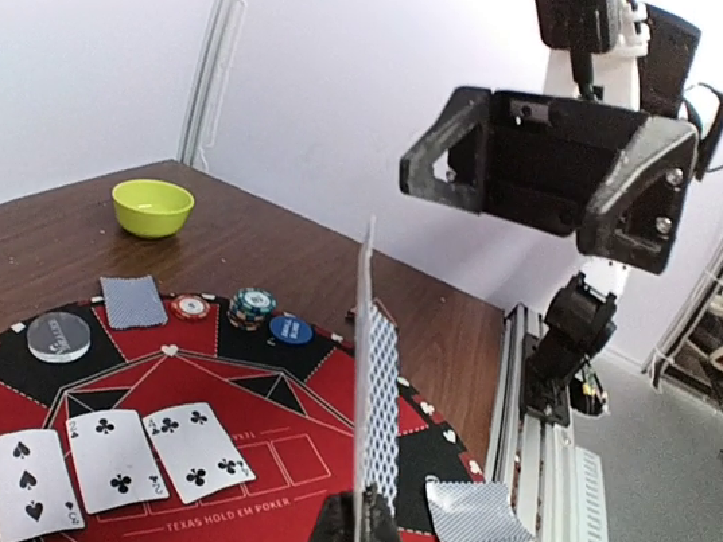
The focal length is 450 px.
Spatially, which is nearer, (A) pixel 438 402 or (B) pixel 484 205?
(B) pixel 484 205

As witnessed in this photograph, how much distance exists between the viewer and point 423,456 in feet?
1.281

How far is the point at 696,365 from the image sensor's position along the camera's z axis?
33.37 inches

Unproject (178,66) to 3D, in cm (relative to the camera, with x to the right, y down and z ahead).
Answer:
(-34.4, -38.9, 75.3)

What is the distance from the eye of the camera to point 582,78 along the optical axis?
7.36 inches

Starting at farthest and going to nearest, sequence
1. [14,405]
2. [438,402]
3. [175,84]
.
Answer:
[175,84]
[438,402]
[14,405]

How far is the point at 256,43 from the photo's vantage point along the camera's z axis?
2.574 ft

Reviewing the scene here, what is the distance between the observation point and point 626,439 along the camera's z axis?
50.9 centimetres

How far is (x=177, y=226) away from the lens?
22.13 inches

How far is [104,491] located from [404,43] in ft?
2.431

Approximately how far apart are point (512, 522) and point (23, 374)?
1.441ft

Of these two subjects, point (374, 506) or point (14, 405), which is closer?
point (374, 506)

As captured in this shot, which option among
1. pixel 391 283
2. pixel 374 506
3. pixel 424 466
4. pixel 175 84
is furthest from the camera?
pixel 175 84

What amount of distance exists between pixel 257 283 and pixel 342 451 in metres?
0.263

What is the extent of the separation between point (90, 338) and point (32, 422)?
11.4cm

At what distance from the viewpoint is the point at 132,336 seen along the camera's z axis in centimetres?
39.4

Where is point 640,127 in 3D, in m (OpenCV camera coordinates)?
(0.112, -0.058, 0.153)

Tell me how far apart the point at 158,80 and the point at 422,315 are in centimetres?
61.7

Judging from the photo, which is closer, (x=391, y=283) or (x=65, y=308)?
(x=65, y=308)

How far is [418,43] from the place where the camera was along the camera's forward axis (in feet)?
2.269

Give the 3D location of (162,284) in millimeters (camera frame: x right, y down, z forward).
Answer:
(-227, 15, 485)

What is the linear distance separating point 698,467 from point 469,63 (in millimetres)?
720

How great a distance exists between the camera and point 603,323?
1.581ft
